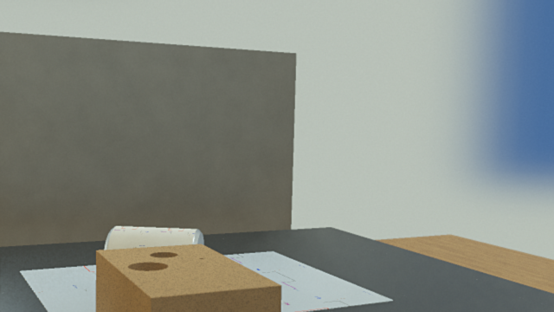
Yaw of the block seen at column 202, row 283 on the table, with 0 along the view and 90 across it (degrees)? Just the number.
27
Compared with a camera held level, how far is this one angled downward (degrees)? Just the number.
4
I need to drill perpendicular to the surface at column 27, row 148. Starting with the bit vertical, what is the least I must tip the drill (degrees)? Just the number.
90
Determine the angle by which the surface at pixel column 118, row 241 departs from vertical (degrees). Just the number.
42
